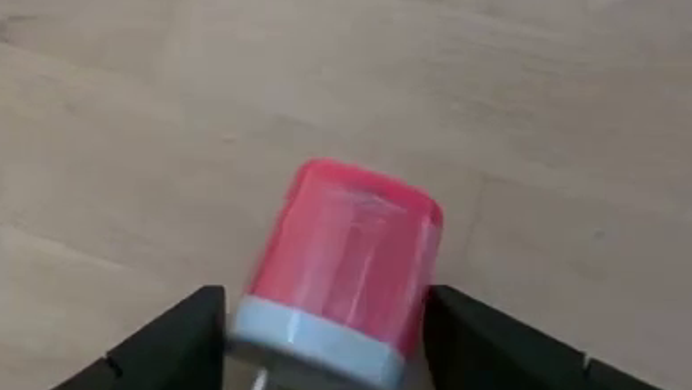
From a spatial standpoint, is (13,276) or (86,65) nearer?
(13,276)

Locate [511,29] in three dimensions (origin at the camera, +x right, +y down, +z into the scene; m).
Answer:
(0.042, -0.043, 0.157)

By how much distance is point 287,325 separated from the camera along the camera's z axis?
0.088 m

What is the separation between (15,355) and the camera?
0.359ft

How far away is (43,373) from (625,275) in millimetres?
120

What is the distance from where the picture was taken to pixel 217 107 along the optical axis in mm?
141

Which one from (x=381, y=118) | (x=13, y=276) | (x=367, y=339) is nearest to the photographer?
(x=367, y=339)

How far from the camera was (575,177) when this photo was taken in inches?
5.36

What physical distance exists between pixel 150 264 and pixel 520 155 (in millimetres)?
87

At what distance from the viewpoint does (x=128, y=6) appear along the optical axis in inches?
6.17

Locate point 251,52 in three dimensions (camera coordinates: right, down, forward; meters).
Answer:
(-0.025, -0.037, 0.150)

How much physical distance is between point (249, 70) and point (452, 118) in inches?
2.05

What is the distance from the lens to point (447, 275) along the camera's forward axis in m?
0.123

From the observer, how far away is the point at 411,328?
0.313 feet

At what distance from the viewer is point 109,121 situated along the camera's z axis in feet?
0.452

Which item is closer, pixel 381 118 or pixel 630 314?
pixel 630 314

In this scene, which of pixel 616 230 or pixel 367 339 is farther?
pixel 616 230

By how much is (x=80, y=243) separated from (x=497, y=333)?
0.089 meters

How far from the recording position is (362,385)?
8.9 cm

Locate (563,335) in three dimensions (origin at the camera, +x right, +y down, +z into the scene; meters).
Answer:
(0.042, 0.027, 0.118)

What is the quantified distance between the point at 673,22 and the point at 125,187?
0.473ft

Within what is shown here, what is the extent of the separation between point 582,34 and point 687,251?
0.061 meters

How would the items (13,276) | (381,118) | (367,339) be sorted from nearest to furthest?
(367,339) → (13,276) → (381,118)
